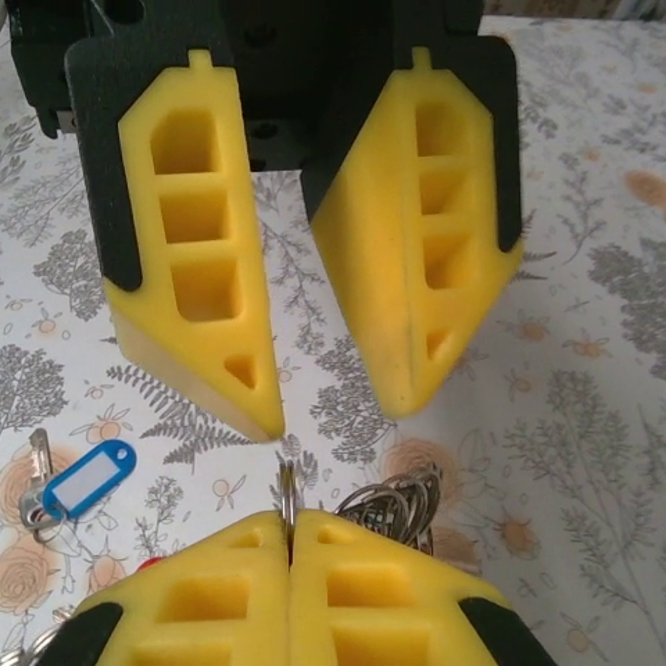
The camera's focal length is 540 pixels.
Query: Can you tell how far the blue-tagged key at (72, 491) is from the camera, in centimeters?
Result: 26.3 cm
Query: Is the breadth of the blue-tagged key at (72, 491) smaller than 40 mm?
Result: yep
